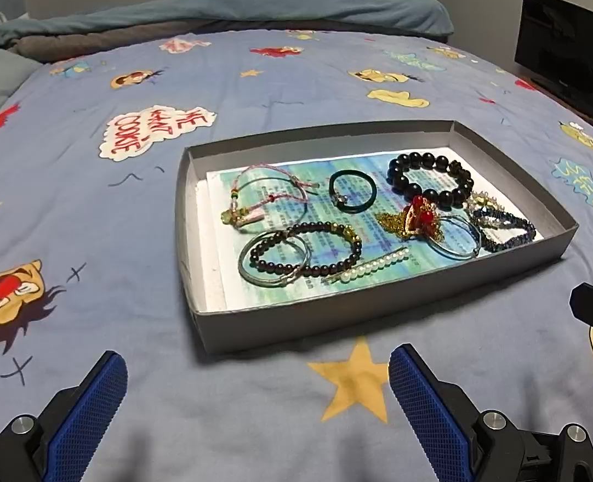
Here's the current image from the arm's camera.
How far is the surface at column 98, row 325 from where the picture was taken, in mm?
174 mm

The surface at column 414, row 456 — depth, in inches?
5.5 in

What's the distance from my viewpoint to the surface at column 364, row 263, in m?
0.215 m

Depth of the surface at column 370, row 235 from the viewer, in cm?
24.1 cm

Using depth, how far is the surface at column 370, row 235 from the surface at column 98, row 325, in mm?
193 mm

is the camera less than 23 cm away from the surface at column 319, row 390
yes

